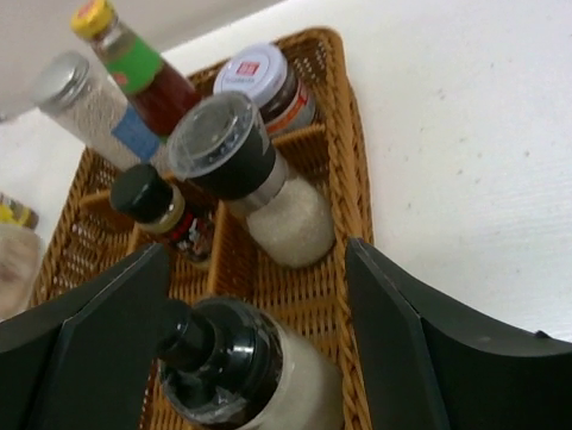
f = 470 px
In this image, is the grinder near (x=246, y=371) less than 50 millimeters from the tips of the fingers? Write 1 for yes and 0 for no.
0
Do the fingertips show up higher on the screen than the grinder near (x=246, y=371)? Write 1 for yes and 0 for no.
1
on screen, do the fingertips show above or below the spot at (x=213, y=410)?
above
